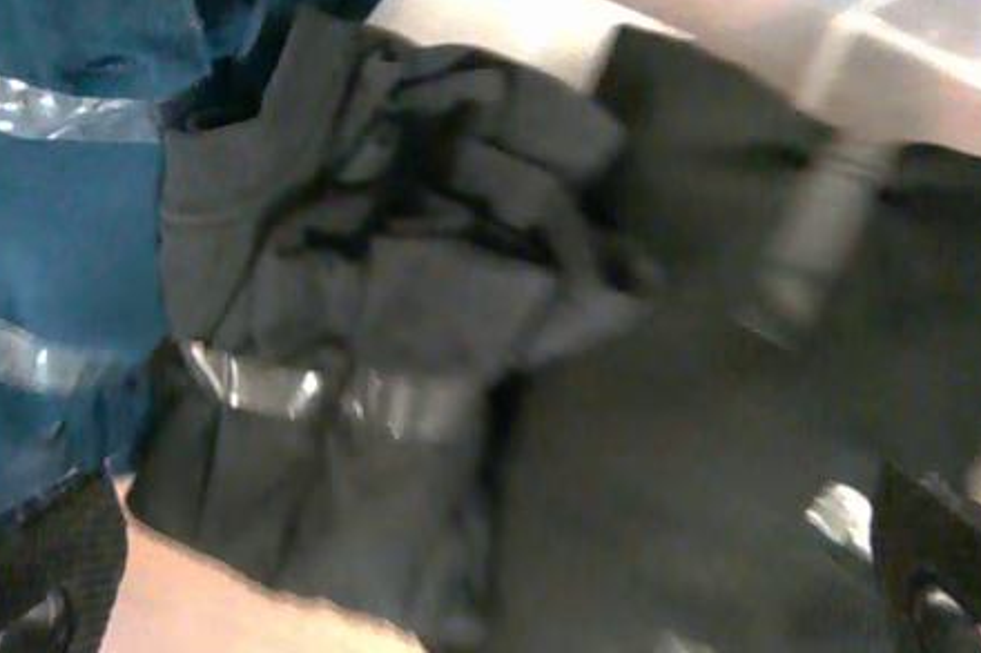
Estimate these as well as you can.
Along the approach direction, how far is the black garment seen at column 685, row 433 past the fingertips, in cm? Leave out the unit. 6.5
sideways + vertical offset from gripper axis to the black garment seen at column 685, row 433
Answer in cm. right 5.1, down 3.9
